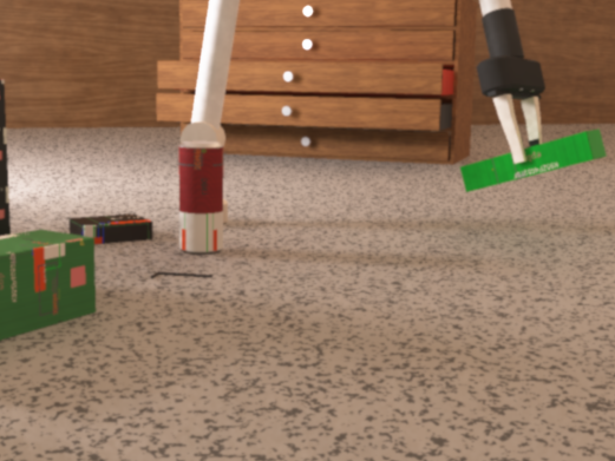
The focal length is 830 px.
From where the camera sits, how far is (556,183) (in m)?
1.817

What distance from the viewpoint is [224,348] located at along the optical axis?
25.69 inches

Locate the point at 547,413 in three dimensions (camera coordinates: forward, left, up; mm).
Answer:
(534, -154, -117)

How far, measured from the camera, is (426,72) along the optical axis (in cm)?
202.6

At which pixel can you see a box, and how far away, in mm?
(112, 228), 1061 mm

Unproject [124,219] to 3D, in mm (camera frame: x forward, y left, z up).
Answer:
(1094, 241, 14)

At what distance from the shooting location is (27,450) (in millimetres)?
467

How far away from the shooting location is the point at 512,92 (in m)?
1.147

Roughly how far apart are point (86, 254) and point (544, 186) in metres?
1.239

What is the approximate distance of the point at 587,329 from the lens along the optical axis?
2.363 feet

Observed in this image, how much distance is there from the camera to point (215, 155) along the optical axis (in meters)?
0.983

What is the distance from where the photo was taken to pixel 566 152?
1098 mm

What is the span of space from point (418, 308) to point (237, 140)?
1.658m

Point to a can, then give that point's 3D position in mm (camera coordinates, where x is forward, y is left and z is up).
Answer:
[201,197], at (984, 126, 39)
